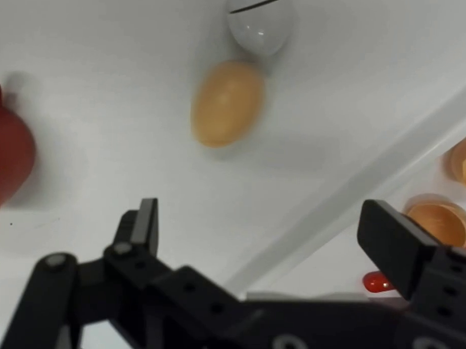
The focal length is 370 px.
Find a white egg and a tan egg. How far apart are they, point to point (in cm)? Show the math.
White egg: pixel (260, 29), depth ≈ 22.6 cm
Tan egg: pixel (227, 104), depth ≈ 24.5 cm
Gap across the image ≈ 4.6 cm
Depth gap = 24.5 − 22.6 = 1.9 cm
Straight-line distance = √(gap across the image² + depth gap²) = √(4.6² + 1.9²) = 5.0 cm
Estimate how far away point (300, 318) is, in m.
0.090
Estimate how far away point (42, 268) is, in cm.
10.3
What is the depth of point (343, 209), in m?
0.309
